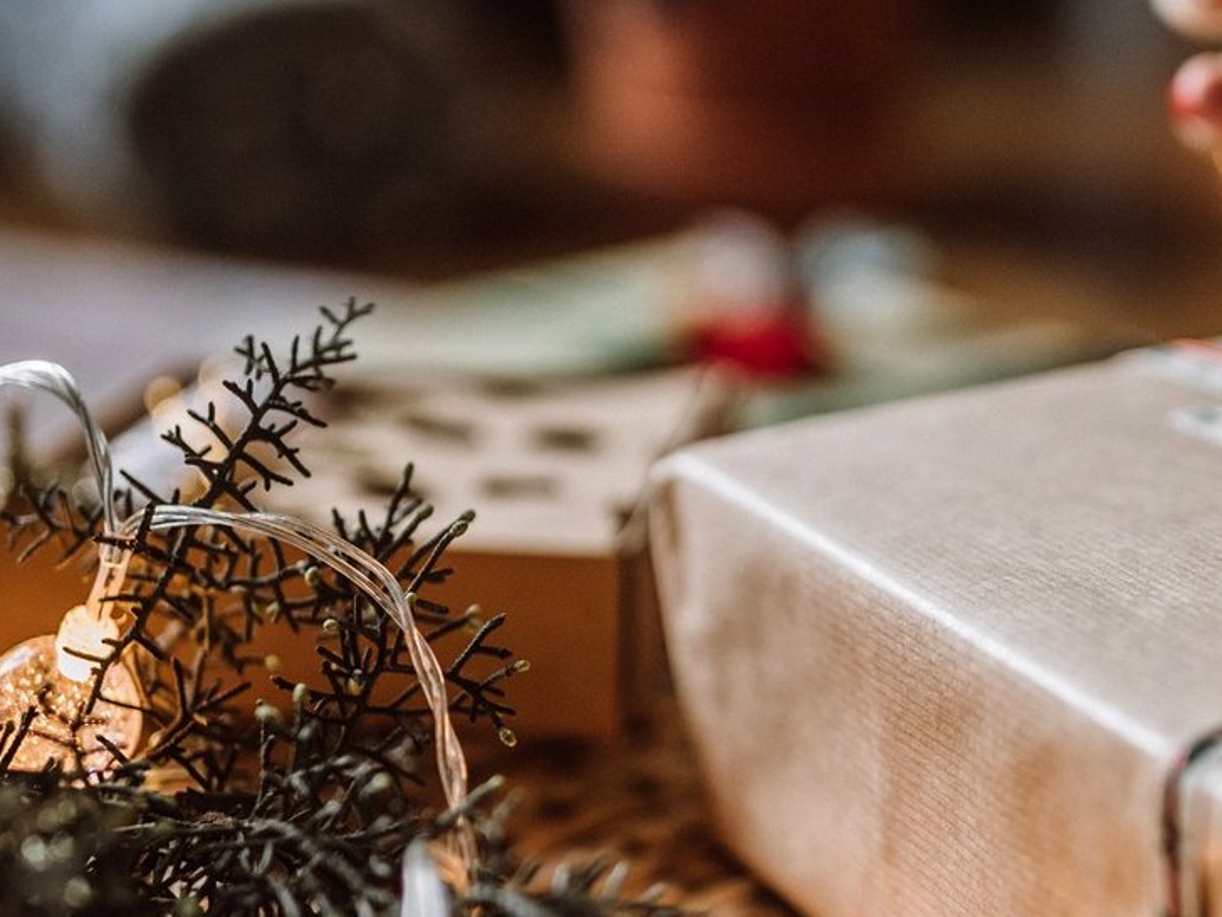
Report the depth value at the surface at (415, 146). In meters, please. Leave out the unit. 1.291
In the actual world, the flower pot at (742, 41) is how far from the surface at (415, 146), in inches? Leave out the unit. 5.3
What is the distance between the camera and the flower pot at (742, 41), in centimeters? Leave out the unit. 131.8
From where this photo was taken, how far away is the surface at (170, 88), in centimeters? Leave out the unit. 123.6
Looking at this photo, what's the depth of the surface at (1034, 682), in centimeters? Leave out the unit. 45.9
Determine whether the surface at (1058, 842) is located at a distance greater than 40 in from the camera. nope
